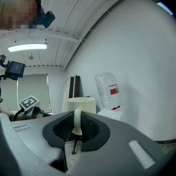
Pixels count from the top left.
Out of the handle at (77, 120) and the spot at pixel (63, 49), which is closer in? handle at (77, 120)
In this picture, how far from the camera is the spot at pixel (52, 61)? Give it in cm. 187.7
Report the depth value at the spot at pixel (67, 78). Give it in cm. 248.7
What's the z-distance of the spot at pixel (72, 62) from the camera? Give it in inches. 77.4
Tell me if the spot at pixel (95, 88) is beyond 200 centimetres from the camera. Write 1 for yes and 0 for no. 0
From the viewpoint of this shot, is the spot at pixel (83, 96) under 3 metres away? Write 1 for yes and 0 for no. 1
